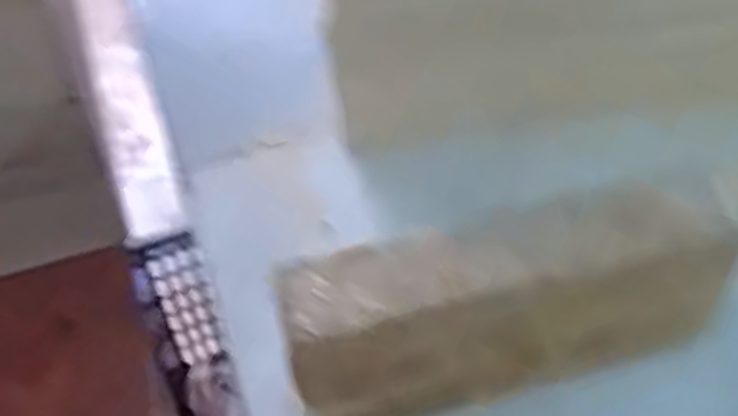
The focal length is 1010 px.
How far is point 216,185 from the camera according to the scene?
1.944 feet

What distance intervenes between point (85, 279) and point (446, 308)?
0.486m

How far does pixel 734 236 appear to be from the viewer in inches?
17.64

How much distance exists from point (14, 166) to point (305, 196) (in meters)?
0.288

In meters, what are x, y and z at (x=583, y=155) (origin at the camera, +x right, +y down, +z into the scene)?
(0.134, -0.033, 0.627)

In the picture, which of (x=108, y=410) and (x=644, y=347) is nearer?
(x=644, y=347)

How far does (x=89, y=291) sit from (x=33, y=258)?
5.5 centimetres

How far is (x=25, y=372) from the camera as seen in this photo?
2.667ft

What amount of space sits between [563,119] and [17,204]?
1.422 feet

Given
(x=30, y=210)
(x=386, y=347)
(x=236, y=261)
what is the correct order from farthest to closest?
(x=30, y=210)
(x=236, y=261)
(x=386, y=347)

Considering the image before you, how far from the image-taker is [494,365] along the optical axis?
474 millimetres

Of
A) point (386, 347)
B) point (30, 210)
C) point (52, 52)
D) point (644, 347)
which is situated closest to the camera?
point (386, 347)

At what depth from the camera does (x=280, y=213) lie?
0.592 metres

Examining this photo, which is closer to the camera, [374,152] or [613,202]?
[613,202]

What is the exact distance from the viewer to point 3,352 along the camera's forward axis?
2.656ft

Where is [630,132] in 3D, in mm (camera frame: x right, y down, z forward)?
(164, -47, 628)

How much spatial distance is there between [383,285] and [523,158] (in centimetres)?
21.4

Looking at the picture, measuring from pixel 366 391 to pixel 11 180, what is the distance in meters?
0.425

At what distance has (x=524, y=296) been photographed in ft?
1.430

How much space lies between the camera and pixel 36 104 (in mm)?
728

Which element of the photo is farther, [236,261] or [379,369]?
[236,261]

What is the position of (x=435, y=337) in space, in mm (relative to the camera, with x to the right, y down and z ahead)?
(29, 56, 441)

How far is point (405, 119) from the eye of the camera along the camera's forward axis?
596mm
